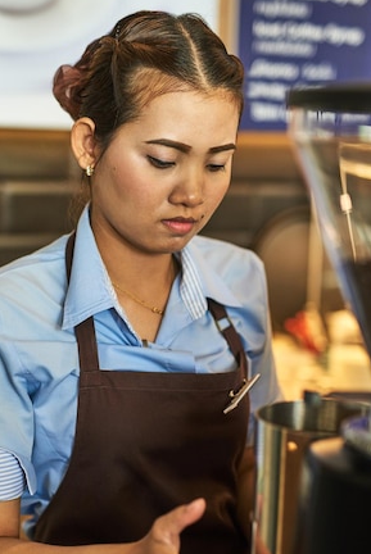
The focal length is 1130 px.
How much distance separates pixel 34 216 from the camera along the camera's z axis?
2.58m

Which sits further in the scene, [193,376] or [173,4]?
[173,4]

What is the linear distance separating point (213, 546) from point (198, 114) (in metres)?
0.50

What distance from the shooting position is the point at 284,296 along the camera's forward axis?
2914 millimetres

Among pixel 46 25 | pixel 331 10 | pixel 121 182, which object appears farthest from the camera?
pixel 331 10

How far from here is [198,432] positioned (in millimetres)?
1287

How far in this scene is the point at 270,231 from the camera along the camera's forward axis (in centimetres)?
289

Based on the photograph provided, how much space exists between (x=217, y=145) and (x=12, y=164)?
1438mm

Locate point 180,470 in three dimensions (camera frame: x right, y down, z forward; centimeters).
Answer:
(-1, 22, 128)

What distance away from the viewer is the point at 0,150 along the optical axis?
2.52 meters

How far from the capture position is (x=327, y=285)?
9.73 ft

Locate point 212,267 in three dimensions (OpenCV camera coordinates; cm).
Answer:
(3, -1, 144)

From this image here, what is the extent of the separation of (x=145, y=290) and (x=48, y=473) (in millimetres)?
244

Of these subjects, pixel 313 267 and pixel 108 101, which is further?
pixel 313 267

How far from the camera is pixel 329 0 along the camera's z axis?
108 inches

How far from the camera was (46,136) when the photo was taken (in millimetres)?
2562

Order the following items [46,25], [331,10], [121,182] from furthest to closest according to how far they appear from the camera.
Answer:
[331,10] → [46,25] → [121,182]

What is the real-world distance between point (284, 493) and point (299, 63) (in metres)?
2.07

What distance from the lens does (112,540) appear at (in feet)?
4.08

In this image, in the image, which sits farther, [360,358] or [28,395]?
[360,358]

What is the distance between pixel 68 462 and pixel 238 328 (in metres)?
0.30

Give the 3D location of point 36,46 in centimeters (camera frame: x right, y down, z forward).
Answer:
(-31, -47, 234)

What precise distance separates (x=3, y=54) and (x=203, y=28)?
3.81 feet
